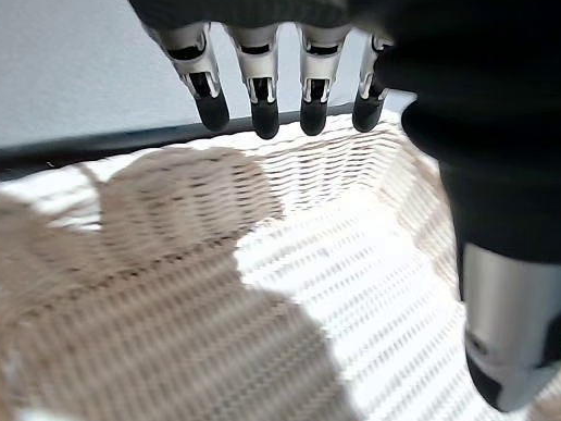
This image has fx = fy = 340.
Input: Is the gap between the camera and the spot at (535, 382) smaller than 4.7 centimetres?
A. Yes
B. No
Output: B
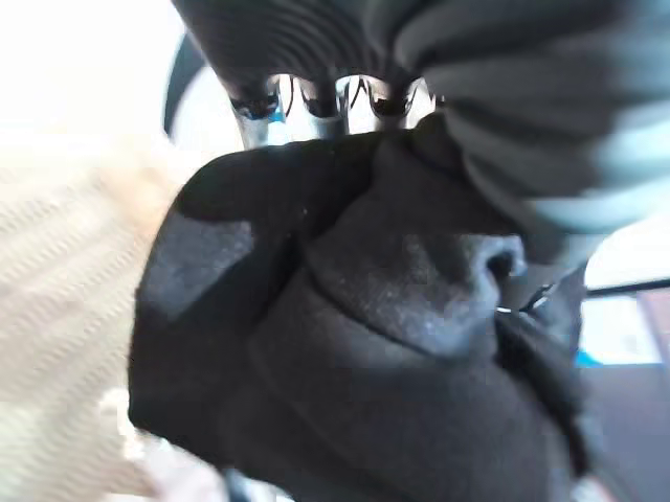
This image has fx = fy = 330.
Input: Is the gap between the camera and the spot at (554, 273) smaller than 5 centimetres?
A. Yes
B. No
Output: B
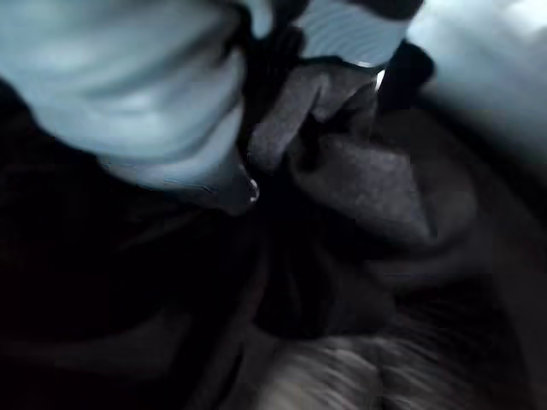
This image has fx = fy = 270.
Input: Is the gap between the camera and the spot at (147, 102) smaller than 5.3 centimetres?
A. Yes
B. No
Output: B
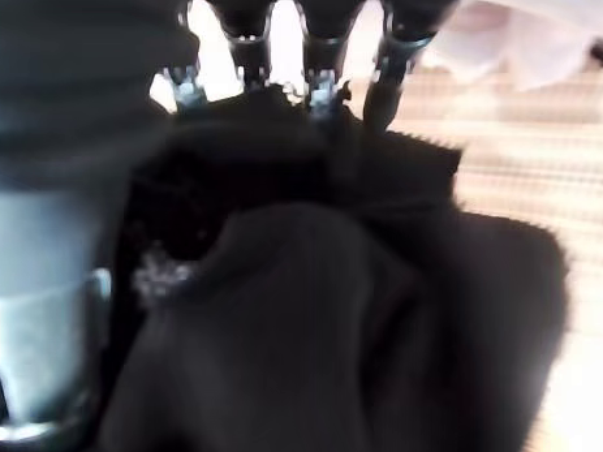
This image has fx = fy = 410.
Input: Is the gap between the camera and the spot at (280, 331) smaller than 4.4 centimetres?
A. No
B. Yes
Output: A
